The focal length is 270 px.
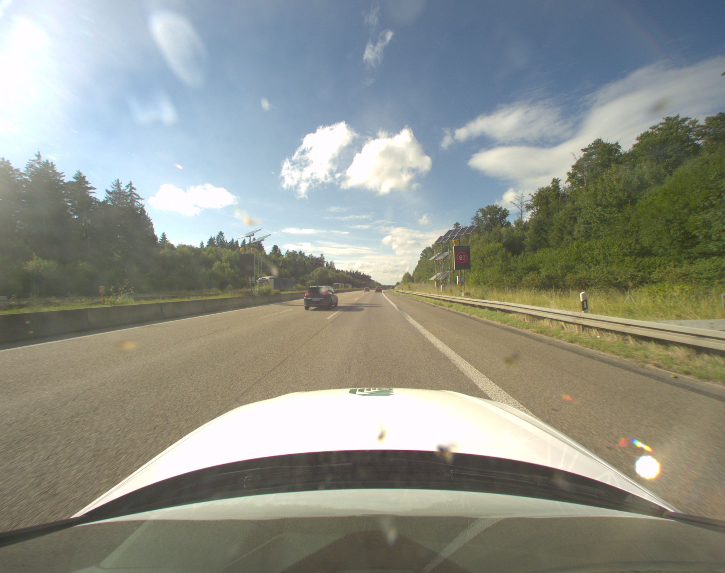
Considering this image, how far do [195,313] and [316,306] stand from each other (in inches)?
281

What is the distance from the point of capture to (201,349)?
6.84 m

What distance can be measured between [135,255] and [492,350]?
9547 centimetres

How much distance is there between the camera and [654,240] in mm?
25874

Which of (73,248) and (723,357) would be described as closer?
(723,357)

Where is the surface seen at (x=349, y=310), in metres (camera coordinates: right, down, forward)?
(-1.21, 1.67, 17.84)

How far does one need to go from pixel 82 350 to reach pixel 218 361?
428 cm

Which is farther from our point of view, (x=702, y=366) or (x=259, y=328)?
(x=259, y=328)

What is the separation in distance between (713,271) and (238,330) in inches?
1107

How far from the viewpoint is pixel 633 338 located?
6.08 meters

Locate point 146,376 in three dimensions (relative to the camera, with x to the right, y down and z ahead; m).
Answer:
(-3.88, 1.58, 4.77)

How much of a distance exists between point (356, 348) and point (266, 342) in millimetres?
2784

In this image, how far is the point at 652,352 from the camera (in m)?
5.27

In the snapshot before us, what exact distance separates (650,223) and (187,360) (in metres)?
38.0

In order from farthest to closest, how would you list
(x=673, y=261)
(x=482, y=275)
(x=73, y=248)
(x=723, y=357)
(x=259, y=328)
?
(x=73, y=248) → (x=482, y=275) → (x=673, y=261) → (x=259, y=328) → (x=723, y=357)

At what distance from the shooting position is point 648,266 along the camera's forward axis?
73.7 ft

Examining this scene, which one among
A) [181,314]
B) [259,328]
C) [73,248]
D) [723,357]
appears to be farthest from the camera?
[73,248]

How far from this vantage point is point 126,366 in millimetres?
5313

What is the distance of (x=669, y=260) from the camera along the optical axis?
2245 cm

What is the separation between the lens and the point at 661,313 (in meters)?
8.99

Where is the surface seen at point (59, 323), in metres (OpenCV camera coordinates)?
(-10.53, 1.31, 9.29)

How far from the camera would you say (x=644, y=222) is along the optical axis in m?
29.1

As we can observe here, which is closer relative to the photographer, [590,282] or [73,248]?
[590,282]
